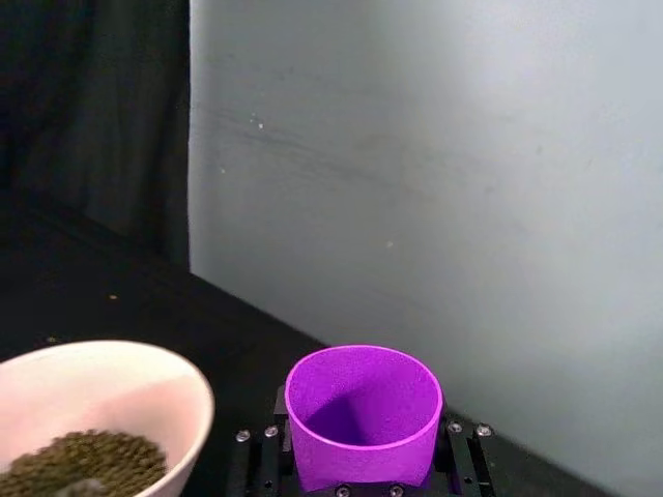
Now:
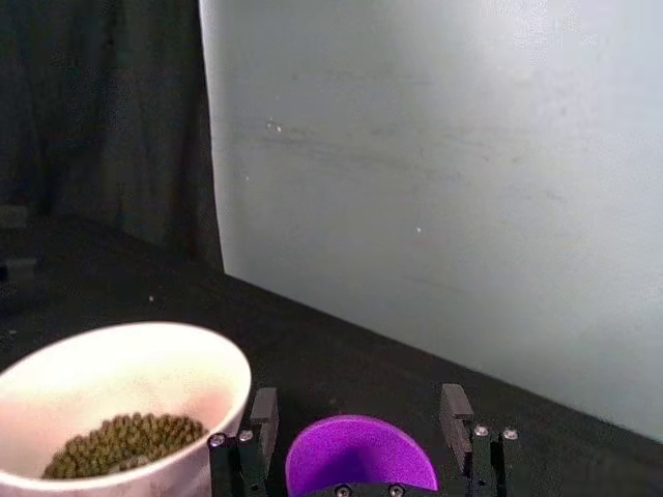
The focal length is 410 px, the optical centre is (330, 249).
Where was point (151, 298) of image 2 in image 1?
[113, 297]
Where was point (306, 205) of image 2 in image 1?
[280, 205]
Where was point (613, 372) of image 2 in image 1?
[555, 399]
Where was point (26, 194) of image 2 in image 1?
out of view
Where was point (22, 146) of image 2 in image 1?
out of view
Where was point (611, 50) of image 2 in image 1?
[589, 98]
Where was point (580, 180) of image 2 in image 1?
[547, 217]
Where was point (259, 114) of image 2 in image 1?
[242, 107]
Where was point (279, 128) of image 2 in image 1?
[261, 125]
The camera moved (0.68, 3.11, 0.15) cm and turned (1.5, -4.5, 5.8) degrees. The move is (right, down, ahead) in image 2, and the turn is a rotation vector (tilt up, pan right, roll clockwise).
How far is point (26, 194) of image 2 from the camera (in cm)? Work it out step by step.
Match in image 1: out of view, so can't triangulate
Depth ≈ 76.9 cm
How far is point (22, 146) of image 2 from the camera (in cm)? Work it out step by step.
Match in image 1: out of view, so can't triangulate
Depth ≈ 74.5 cm
